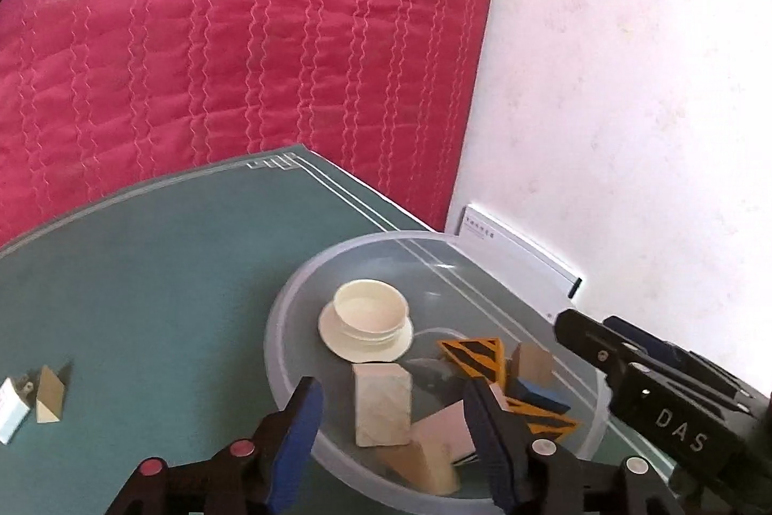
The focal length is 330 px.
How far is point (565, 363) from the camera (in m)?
0.23
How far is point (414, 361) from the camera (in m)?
0.22
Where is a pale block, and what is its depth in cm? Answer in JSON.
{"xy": [383, 412], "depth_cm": 16.6}
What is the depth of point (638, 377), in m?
0.09
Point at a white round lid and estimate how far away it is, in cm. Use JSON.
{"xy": [366, 319], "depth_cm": 21.1}
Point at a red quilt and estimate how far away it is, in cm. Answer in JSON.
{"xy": [233, 54], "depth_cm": 37.1}
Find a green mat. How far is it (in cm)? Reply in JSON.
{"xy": [125, 296], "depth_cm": 21.5}
